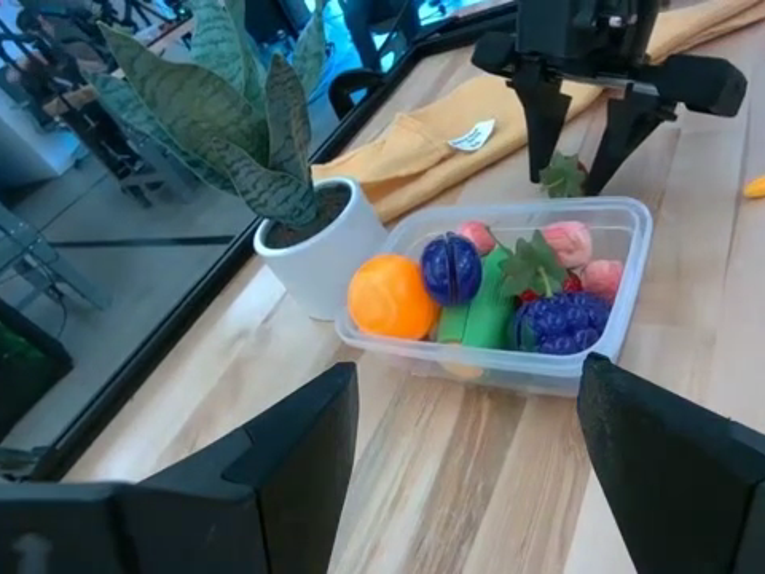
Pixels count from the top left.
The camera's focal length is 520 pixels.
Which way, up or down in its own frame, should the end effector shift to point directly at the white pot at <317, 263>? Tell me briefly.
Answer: Move down.
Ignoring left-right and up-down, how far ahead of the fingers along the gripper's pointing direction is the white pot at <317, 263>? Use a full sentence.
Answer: The approach-axis offset between the TCP and the white pot at <317, 263> is 10.4 inches.
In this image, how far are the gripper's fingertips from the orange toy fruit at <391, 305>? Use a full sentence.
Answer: Measured from the fingertips, the orange toy fruit at <391, 305> is 7.3 inches away.
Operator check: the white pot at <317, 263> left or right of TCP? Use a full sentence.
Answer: Aligning the TCP with the white pot at <317, 263> requires a shift to the left.
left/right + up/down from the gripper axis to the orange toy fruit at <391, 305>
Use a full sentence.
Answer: The gripper should go 1.0 inches to the left and 2.0 inches down.
